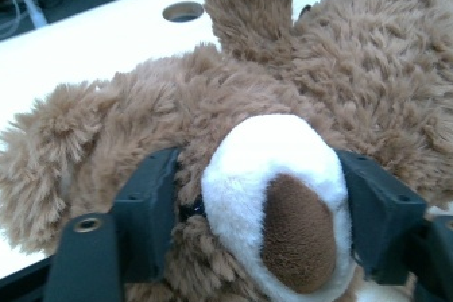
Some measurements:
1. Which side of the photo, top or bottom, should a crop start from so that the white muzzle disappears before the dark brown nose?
top
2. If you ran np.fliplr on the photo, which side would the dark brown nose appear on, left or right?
left
